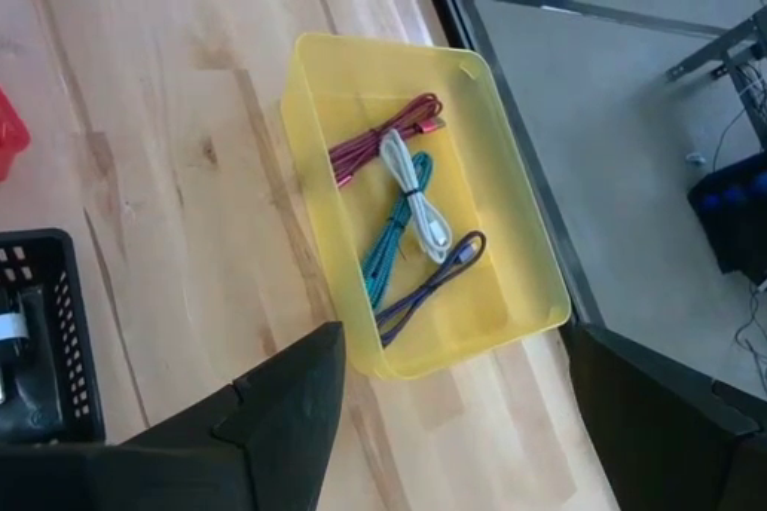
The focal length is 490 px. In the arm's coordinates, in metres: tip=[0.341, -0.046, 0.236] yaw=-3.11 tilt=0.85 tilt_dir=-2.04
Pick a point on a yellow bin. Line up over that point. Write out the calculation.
Yellow bin: pixel (357, 76)
Spot straight below the gripper: (254, 414)
Error right in the image ≈ 0.045 m
Error up in the image ≈ 0.274 m
Image right, in the arm's axes = (cos(yaw), sin(yaw)) = (cos(-3.11), sin(-3.11)) = (-1.000, -0.032)
Image up, in the arm's axes = (-sin(yaw), cos(yaw)) = (0.032, -1.000)
Move = error right × image right + error up × image up = 0.045 × (-1.000, -0.032) + 0.274 × (0.032, -1.000) = (-0.036, -0.275) m
Target = tip + move = (0.341, -0.046) + (-0.036, -0.275) = (0.305, -0.321) m
Distance to move = √((-0.036)² + (-0.275)²) = 0.277 m
Already lined up (within 0.02 m)? 0.277 ≥ 0.02, so no
